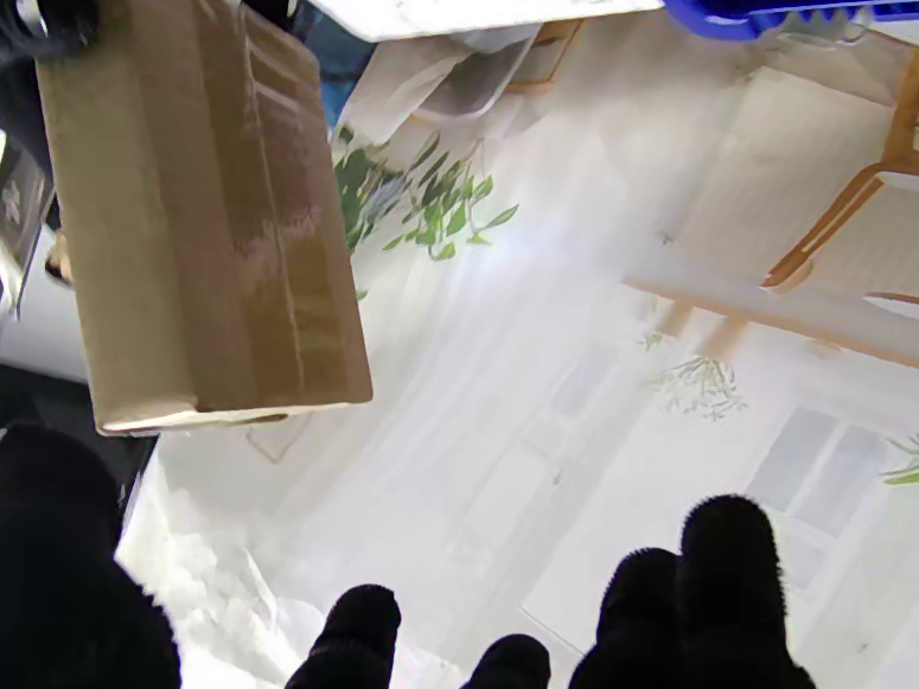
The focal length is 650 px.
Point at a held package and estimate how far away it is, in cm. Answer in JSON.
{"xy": [200, 202], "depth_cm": 18.2}
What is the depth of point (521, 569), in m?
0.66
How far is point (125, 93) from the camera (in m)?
0.17
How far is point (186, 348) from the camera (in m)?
0.17
